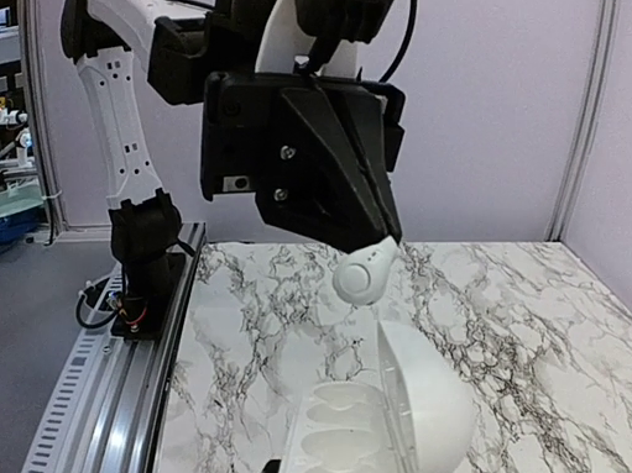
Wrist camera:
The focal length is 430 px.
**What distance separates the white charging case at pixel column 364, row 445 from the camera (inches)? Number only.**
3.1

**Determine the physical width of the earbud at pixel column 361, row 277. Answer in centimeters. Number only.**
1.6

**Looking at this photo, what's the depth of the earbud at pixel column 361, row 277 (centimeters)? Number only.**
13.0

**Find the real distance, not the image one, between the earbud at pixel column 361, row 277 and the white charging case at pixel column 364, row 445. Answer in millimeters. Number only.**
60

